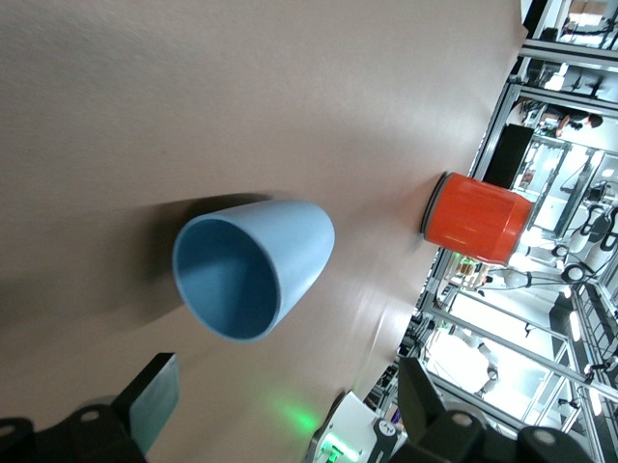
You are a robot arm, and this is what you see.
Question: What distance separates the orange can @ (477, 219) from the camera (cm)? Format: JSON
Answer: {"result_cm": 79.9}

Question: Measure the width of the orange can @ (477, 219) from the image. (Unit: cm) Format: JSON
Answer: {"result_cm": 19.4}

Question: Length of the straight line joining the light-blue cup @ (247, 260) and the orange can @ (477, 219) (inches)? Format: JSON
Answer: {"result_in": 26.2}

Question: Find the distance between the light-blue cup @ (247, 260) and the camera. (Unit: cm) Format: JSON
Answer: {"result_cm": 27.1}

